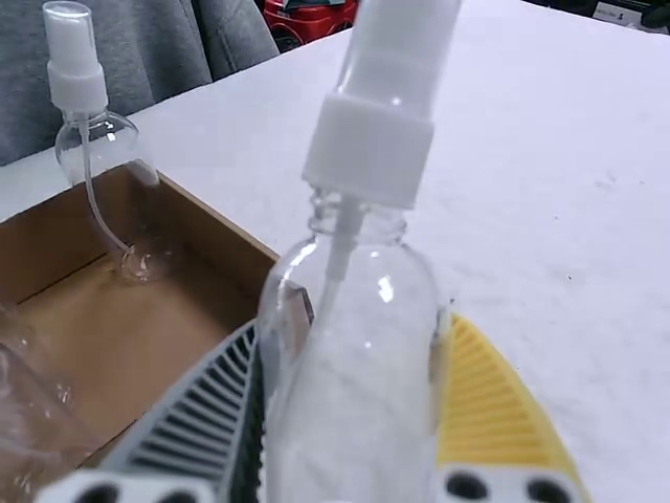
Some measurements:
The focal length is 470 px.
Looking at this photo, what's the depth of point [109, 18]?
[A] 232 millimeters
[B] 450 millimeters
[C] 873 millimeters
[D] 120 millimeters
[B] 450 millimeters
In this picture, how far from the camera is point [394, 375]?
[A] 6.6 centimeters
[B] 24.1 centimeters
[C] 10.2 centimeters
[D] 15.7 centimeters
[C] 10.2 centimeters
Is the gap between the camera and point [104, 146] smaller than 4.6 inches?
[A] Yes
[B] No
[B] No
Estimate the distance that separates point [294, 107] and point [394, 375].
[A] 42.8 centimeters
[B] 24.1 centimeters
[A] 42.8 centimeters
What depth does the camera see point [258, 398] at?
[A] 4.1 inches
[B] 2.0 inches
[A] 4.1 inches
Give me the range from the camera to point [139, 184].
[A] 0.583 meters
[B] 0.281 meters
[B] 0.281 meters
